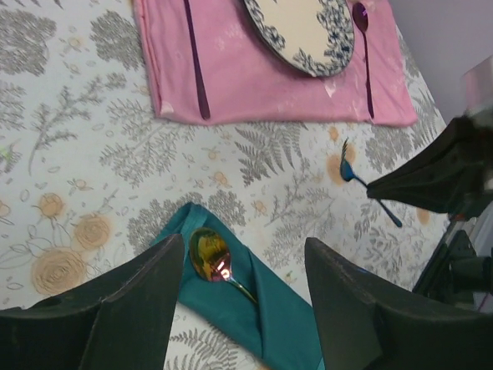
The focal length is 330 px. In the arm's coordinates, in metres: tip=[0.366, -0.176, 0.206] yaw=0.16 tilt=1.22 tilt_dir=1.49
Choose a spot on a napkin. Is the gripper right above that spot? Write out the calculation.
Napkin: pixel (277, 330)
Where the gripper would land: (136, 267)
Gap right in the picture ≈ 0.146 m
Gap up in the picture ≈ -0.059 m
Picture right, in the arm's axes = (cos(yaw), sin(yaw)) = (cos(0.16), sin(0.16)) = (0.987, 0.159)
Picture up, in the arm's axes = (-sin(yaw), cos(yaw)) = (-0.159, 0.987)
Move = gap right * picture right + gap up * picture up = 0.146 * (0.987, 0.159) + (-0.059) * (-0.159, 0.987) = (0.153, -0.035) m
Target = tip + move = (0.366, -0.176) + (0.153, -0.035) = (0.519, -0.211) m
Length of the move = sqrt(0.153^2 + (-0.035)^2) = 0.157 m
Lined up (within 0.02 m)? 0.157 >= 0.02, so no
